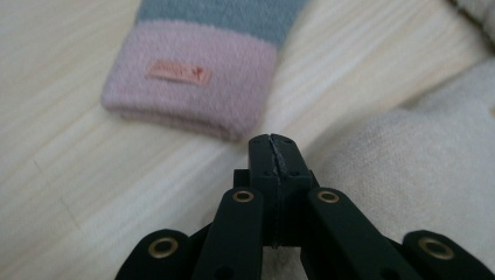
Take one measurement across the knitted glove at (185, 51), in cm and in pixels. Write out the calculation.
True size: about 8.0 cm
Opposite edges: (128, 39), (274, 71)
Size in pixels = sqrt((274 - 128)^2 + (71 - 39)^2) = 149 px
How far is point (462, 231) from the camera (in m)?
0.108
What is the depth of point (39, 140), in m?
0.131
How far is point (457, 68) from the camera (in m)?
0.137
